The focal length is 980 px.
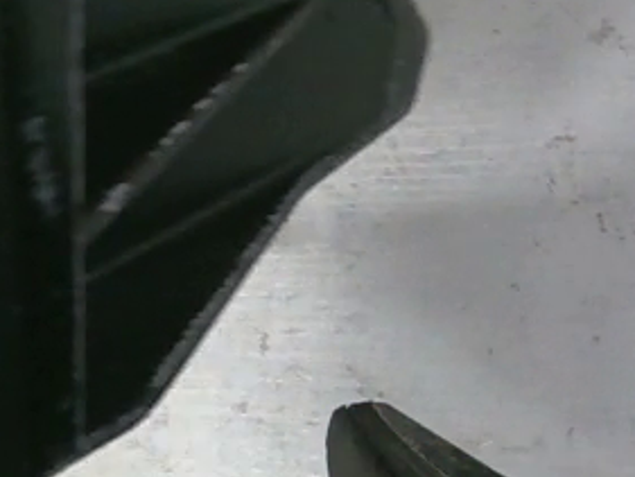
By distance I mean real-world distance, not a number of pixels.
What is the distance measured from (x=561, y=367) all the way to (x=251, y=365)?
0.064 metres

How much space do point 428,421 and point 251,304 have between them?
4.6 centimetres

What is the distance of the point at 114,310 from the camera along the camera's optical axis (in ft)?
0.294

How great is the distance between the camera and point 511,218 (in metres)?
0.199

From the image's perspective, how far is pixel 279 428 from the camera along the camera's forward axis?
0.214m

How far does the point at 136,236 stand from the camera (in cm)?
9.4

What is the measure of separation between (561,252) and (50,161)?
0.148 metres

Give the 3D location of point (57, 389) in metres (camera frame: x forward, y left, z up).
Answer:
(0.071, 0.019, -0.011)

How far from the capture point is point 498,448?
197 millimetres

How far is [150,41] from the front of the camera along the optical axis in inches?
3.40

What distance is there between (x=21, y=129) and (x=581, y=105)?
0.505ft

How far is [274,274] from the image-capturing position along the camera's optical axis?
0.711 ft

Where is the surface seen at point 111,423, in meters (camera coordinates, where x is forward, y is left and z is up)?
(0.081, 0.017, -0.016)

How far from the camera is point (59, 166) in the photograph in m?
0.061

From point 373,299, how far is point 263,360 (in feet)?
0.093

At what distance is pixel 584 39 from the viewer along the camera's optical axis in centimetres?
19.7

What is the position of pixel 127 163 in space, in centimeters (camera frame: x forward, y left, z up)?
(7.9, 1.6, 0.6)
